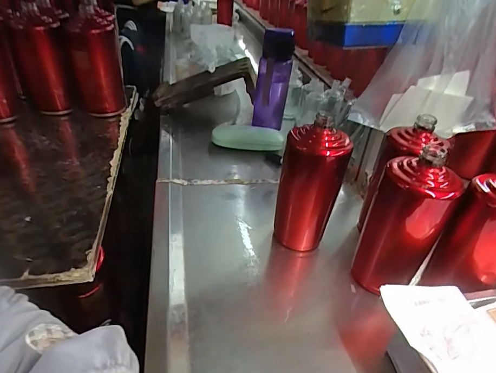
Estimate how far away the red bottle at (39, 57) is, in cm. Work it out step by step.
Endpoints: (29, 0), (48, 114)
Real span ≈ 22.9 cm
Span in pixels = √((48 - 29)² + (114 - 0)²) = 116 px
Focal length ≈ 340 px
Depth = focal length · real span / span in pixels = 340 · 22.9 / 116 = 67.1 cm
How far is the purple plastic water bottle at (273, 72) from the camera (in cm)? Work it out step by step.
Endpoints: (281, 28), (264, 127)
Real span ≈ 22.5 cm
Span in pixels = √((281 - 264)² + (127 - 28)²) = 100 px
Depth = focal length · real span / span in pixels = 340 · 22.5 / 100 = 76.5 cm
